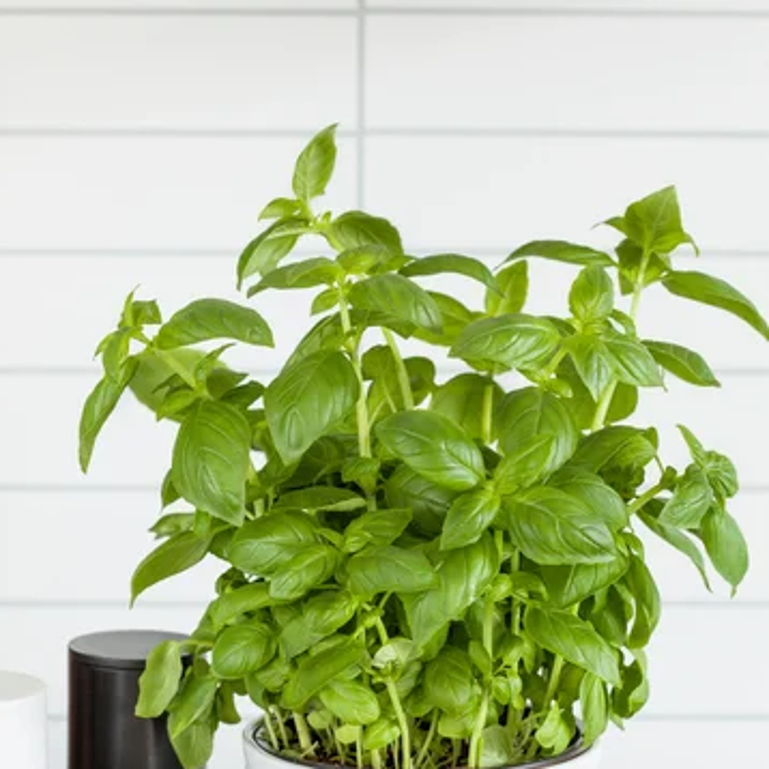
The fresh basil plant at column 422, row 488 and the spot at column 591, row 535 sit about 0.07 m from each other.
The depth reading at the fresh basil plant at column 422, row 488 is 1.07 m.
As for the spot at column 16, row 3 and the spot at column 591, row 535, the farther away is the spot at column 16, row 3.
